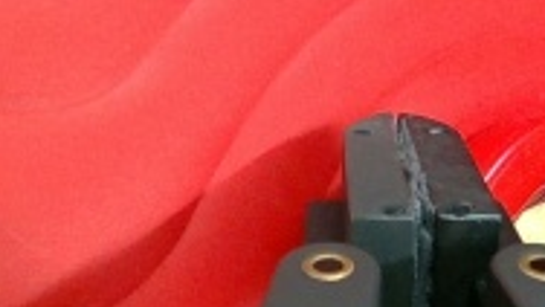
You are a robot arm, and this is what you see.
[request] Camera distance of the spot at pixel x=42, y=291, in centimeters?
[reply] The camera is 9.2 centimeters from the spot at pixel x=42, y=291.
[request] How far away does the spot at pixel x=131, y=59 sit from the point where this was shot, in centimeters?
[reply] Approximately 10.2 centimeters.
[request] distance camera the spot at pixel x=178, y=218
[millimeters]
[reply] I'd estimate 102 millimeters.
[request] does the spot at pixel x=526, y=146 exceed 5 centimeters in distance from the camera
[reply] Yes
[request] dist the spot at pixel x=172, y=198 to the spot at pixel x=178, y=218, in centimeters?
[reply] roughly 0.3 centimeters
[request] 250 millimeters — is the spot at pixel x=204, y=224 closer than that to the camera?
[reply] Yes
